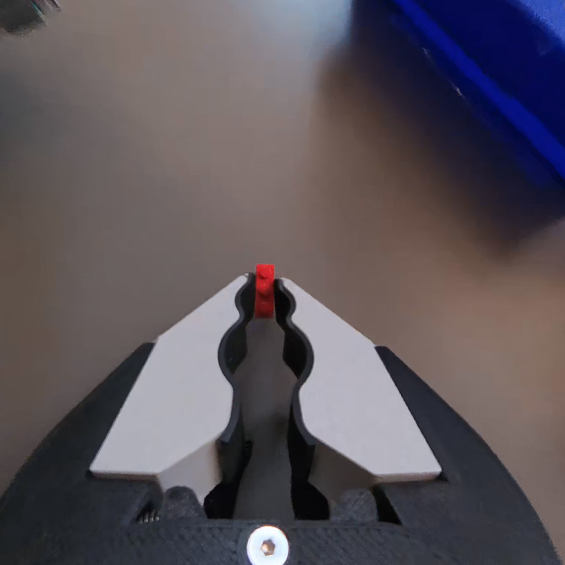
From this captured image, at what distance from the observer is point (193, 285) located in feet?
0.546

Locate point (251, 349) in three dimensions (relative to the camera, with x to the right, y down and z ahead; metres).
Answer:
(-0.015, 0.032, 0.157)

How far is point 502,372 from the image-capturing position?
0.153 meters

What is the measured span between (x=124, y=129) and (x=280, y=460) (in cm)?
18.7

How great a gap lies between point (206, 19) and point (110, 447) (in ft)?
0.780

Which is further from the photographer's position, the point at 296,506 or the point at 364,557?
the point at 296,506

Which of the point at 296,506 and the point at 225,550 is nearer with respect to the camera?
the point at 225,550

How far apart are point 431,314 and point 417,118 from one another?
0.345ft

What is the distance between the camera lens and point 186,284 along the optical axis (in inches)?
6.56

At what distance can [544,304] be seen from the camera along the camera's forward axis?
0.162 m

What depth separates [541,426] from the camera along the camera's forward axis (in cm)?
14.6

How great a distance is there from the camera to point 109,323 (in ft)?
0.528

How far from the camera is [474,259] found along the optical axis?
16.9cm

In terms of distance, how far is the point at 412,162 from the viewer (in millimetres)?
186

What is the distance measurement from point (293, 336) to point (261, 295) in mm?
40

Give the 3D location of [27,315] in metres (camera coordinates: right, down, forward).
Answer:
(-0.125, 0.017, 0.162)

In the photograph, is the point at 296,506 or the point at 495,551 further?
the point at 296,506

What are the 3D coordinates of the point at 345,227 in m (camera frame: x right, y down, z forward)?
(0.030, -0.025, 0.175)

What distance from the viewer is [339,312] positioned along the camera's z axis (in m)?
0.162

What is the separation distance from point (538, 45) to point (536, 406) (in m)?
0.142

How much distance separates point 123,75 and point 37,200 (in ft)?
0.282
